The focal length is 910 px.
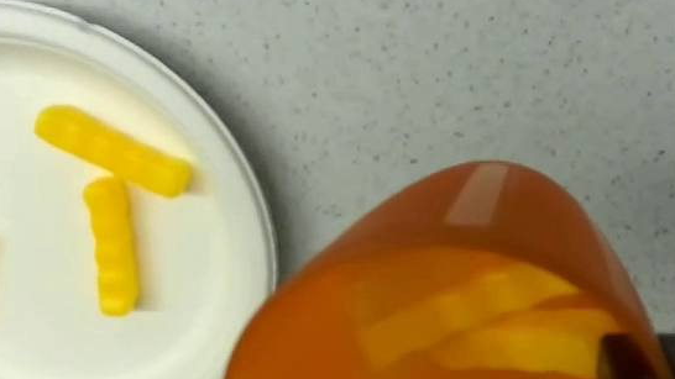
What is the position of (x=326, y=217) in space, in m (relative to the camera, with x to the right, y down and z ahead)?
(-0.003, 0.011, 0.348)

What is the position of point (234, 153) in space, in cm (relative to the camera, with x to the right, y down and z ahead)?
(-3.5, -1.2, 32.8)

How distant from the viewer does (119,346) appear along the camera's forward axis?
370 millimetres

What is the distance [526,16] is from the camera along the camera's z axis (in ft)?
1.026

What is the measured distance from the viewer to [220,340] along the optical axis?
1.156ft

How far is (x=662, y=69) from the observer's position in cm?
31.1

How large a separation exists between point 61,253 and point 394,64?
14.7 centimetres

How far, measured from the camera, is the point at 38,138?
0.349 metres

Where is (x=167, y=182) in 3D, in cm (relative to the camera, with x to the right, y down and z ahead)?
(-5.9, -0.2, 33.8)

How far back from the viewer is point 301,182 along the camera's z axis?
1.129 feet

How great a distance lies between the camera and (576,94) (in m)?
0.318

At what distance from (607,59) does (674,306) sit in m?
0.101

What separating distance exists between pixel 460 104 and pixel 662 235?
9.1 cm

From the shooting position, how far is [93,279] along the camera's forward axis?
36.4 centimetres

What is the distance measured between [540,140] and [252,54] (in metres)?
0.106

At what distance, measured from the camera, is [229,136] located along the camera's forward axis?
1.066 feet

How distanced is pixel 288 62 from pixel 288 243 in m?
0.069
